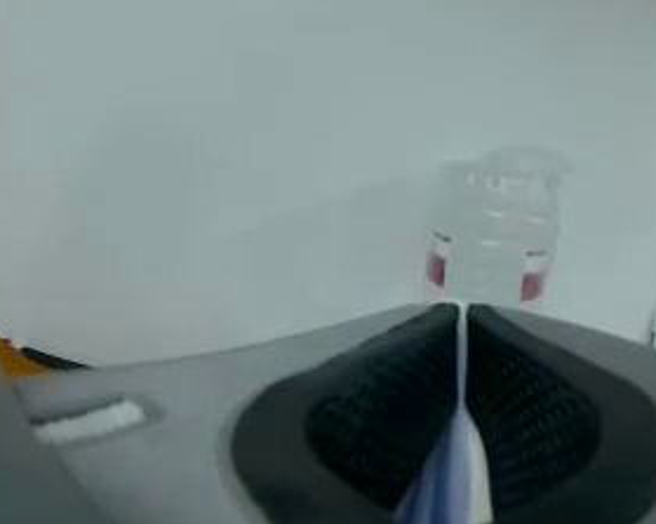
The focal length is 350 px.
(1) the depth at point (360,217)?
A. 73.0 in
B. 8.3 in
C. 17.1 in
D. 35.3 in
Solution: D
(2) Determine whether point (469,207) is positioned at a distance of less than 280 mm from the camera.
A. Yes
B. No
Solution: B
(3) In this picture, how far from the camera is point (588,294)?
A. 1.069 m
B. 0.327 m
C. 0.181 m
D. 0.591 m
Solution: A
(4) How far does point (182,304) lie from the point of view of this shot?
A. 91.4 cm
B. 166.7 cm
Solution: A
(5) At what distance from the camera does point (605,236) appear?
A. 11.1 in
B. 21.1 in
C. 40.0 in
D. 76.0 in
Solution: C
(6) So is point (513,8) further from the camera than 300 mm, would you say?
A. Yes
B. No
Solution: A
